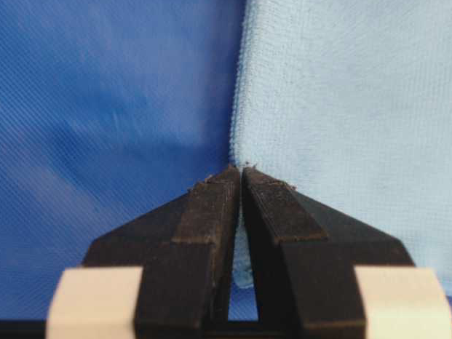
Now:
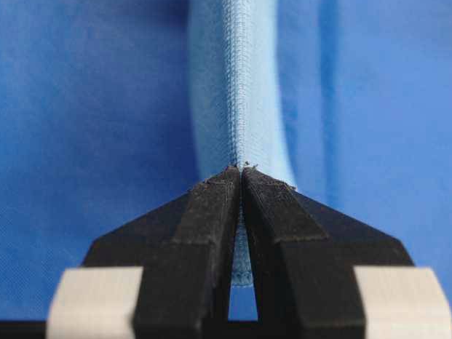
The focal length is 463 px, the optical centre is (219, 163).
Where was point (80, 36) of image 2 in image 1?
out of view
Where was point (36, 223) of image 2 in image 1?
out of view
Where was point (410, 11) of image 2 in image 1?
out of view
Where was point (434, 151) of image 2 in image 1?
out of view
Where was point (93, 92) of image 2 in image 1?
out of view
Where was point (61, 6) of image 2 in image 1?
out of view
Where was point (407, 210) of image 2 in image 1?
out of view
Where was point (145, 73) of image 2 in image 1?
out of view
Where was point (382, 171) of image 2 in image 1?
out of view
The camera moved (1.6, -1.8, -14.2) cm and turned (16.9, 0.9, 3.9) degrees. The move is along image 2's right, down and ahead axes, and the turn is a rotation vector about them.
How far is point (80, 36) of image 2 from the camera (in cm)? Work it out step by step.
In image 1: out of view, so can't triangulate
Depth ~ 33.0 cm
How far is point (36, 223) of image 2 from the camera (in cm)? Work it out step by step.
In image 1: out of view, so can't triangulate
Depth ~ 30.2 cm
